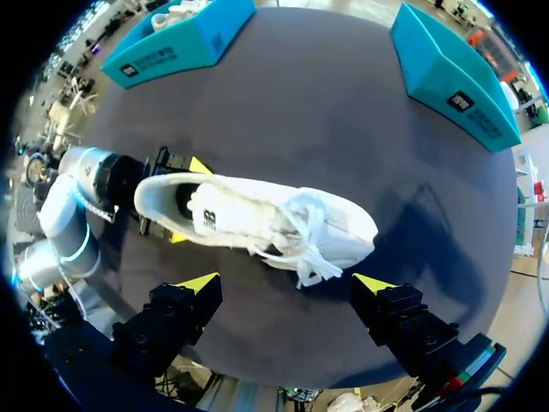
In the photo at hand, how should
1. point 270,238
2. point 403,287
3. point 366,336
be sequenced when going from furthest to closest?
point 366,336, point 270,238, point 403,287

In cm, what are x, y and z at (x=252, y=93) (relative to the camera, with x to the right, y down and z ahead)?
(-5.9, -20.4, 26.3)

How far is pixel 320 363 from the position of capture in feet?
0.800

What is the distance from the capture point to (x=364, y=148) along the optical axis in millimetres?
253

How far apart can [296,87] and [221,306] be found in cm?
39.2

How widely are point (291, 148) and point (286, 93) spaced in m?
0.107

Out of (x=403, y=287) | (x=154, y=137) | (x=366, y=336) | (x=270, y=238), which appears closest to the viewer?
(x=403, y=287)

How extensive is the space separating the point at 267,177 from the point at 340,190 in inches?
4.24

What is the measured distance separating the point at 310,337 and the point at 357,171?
0.280 m

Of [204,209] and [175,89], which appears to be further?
[175,89]

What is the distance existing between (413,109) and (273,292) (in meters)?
0.423

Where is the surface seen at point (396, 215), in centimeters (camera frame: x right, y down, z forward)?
(17.5, 0.7, 24.9)

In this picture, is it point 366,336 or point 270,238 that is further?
point 366,336

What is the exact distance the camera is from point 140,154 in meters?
0.271

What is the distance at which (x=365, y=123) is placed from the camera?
0.254 m

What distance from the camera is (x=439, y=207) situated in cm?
24.4

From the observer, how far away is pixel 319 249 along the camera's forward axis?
0.184m

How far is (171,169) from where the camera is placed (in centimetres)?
22.2

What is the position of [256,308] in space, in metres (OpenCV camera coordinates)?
(-0.047, 0.153, 0.253)

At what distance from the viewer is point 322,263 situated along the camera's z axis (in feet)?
0.559

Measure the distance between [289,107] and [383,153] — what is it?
0.554 ft

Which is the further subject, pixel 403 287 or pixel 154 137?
pixel 154 137

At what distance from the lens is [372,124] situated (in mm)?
253
